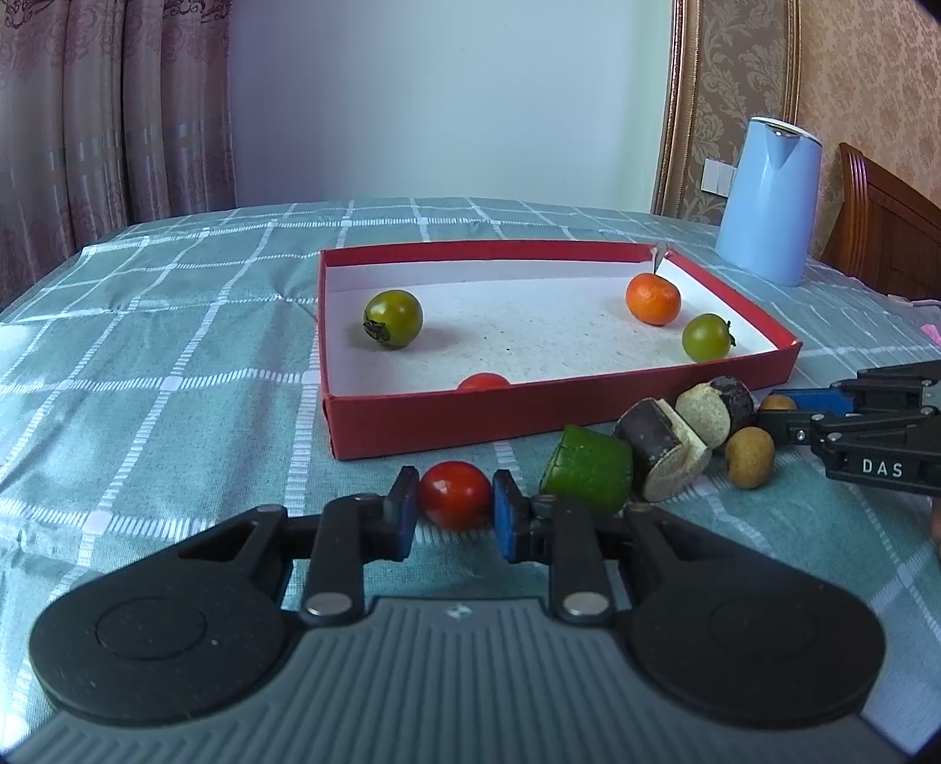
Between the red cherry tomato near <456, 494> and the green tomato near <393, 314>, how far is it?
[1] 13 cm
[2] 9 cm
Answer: 1
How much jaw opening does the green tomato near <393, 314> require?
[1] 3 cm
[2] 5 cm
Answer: 1
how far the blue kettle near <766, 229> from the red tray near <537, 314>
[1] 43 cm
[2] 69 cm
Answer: 1
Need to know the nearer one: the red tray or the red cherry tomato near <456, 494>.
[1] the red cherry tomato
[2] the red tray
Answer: 1
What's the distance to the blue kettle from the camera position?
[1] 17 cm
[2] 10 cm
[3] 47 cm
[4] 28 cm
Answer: 3
